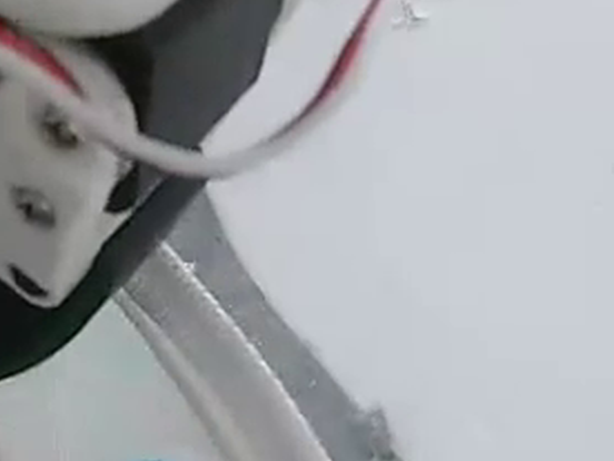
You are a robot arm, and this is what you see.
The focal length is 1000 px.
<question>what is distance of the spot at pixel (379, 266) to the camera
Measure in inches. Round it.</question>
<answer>~23 inches</answer>
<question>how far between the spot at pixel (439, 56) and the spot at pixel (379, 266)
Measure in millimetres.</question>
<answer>~119 millimetres</answer>
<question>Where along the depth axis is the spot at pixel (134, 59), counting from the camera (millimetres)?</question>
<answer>~108 millimetres</answer>
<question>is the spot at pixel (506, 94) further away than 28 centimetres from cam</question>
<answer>yes</answer>
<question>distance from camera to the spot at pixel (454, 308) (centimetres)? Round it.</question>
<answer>~54 centimetres</answer>
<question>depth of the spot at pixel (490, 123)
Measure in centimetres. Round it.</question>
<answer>~54 centimetres</answer>
